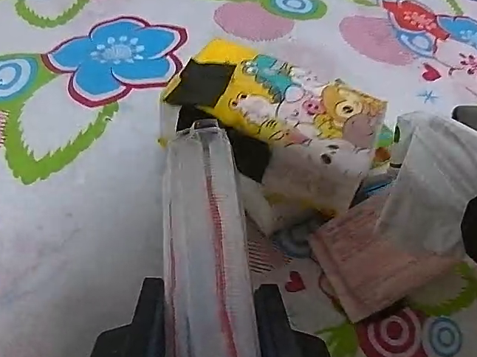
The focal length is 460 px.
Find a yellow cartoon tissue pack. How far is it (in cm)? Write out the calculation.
Position in the image: (302, 132)
Endpoints: (165, 88), (371, 164)
Apparent size = √((371 − 165)² + (164 − 88)²) = 220 px
Actual size ≈ 7.4 cm
Depth = focal length × actual size ÷ apparent size = 460 × 7.4 ÷ 220 = 15.5 cm
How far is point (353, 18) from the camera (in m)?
0.305
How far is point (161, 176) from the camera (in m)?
0.195
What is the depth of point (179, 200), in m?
0.115
